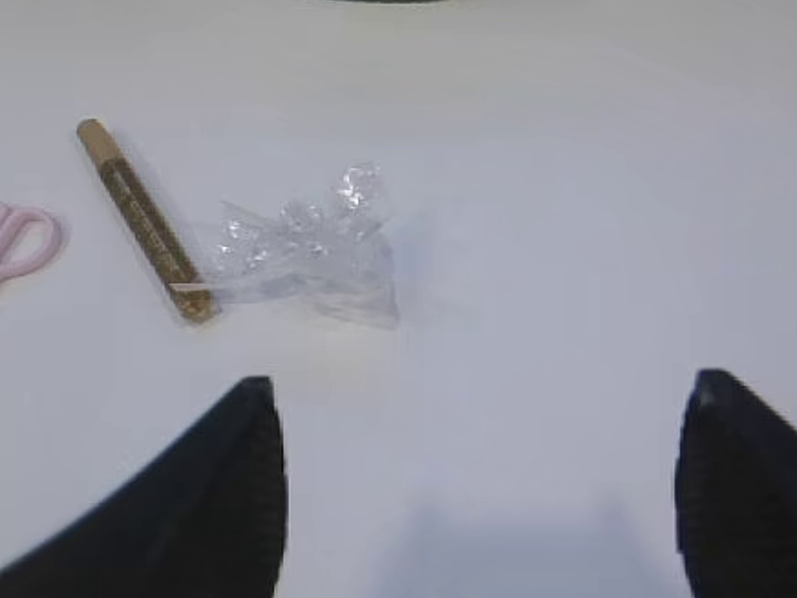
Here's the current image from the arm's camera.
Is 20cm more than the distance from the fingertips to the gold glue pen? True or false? false
